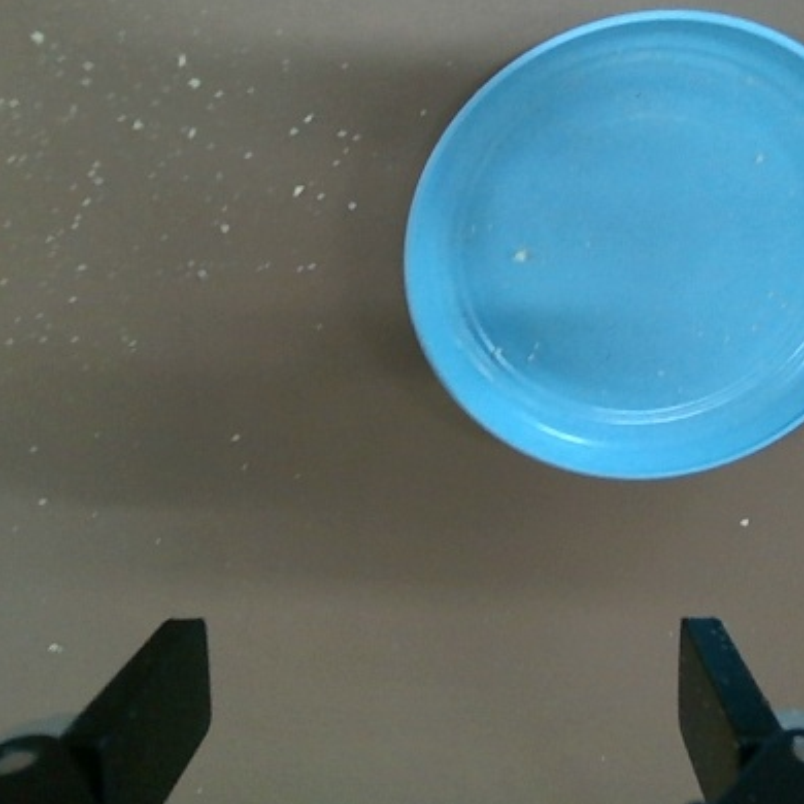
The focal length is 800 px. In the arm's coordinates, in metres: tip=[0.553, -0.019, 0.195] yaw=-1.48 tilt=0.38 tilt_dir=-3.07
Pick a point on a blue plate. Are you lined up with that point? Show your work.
Blue plate: pixel (656, 242)
Going straight down, the gripper lands at: (473, 271)
Gap right in the image ≈ 0.076 m
Gap up in the image ≈ 0.011 m
Image right, in the arm's axes = (cos(yaw), sin(yaw)) = (cos(-1.48), sin(-1.48)) = (0.091, -0.996)
Image up, in the arm's axes = (-sin(yaw), cos(yaw)) = (0.996, 0.091)
Move = gap right · image right + gap up · image up = 0.076 · (0.091, -0.996) + 0.011 · (0.996, 0.091) = (0.018, -0.075) m
New position = tip + move = (0.553, -0.019) + (0.018, -0.075) = (0.571, -0.094) m
Length of the move = √(0.018² + (-0.075)²) = 0.077 m
Lined up (within 0.02 m)? 0.077 ≥ 0.02, so no
